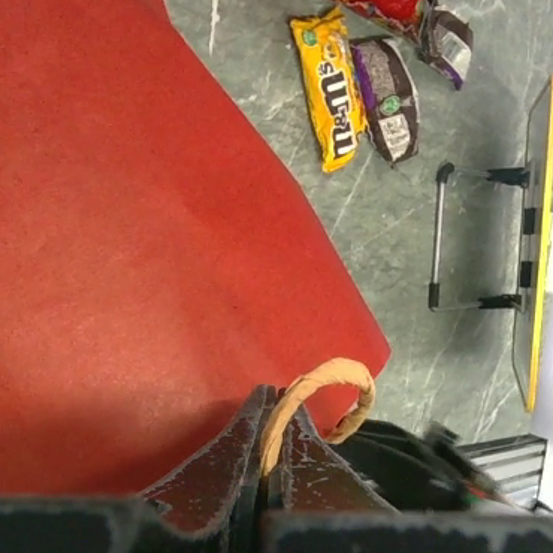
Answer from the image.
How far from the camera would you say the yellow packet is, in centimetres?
47.2 centimeters

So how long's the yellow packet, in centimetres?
11.5 centimeters

